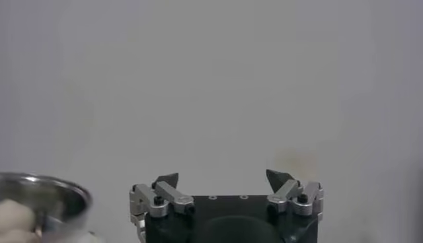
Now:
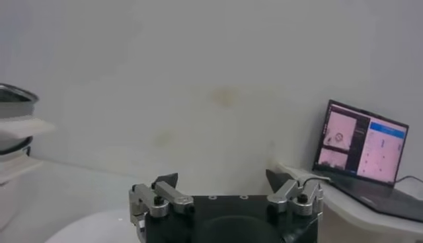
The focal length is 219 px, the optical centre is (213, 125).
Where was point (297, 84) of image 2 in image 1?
[387, 133]
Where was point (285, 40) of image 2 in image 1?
[359, 83]
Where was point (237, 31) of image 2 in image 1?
[298, 83]
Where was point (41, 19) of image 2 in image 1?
[106, 105]
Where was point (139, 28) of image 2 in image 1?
[192, 98]
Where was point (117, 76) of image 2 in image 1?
[173, 150]
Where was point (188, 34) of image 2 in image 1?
[243, 95]
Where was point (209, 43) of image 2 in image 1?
[267, 102]
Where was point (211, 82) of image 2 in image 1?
[275, 144]
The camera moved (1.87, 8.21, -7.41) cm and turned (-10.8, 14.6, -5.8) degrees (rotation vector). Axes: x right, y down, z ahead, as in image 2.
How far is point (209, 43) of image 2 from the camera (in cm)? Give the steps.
In image 1: (267, 102)
Lens distortion: small
Without the rotation = (267, 102) rotated by (10.8, -14.6, 5.8) degrees = (215, 63)
Disparity in y = 63 - 43 = 20 px
Pixels from centre = 63 - 125 = -62 px
Depth = (focal length × move down - pixels from centre × move ahead) / disparity = (219 × 8.21 - (-62) × (-7.41)) / 20 = (1797.99 - 459.42) / 20 = 1338.57 / 20 = 66.9 cm
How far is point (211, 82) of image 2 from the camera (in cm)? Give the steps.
In image 1: (275, 144)
Lens distortion: small
Without the rotation = (275, 144) rotated by (10.8, -14.6, 5.8) degrees = (217, 106)
Disparity in y = 106 - 82 = 24 px
Pixels from centre = 106 - 125 = -19 px
Depth = (focal length × move down - pixels from centre × move ahead) / disparity = (219 × 8.21 - (-19) × (-7.41)) / 24 = (1797.99 - 140.79) / 24 = 1657.2 / 24 = 69.0 cm
